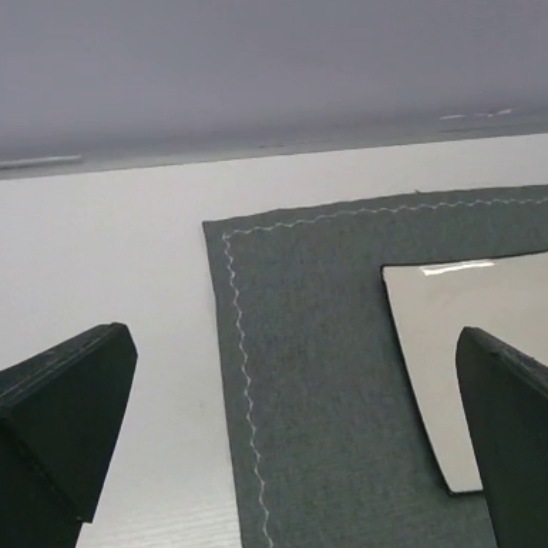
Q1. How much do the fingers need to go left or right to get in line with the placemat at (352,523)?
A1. Right by 0.037 m

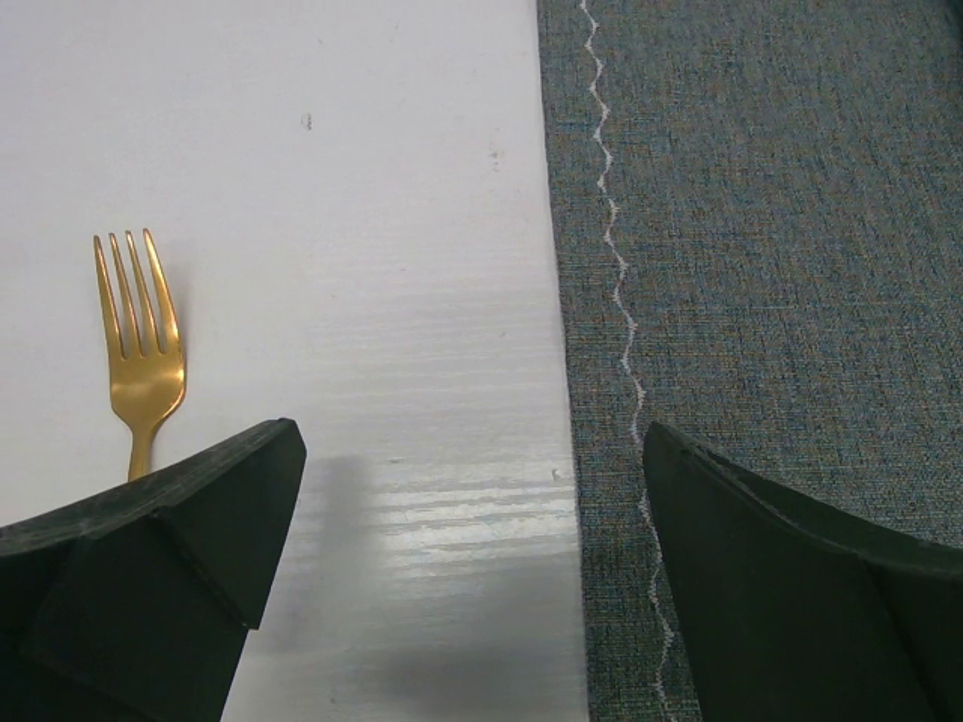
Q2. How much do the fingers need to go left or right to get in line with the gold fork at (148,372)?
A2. Left by 0.105 m

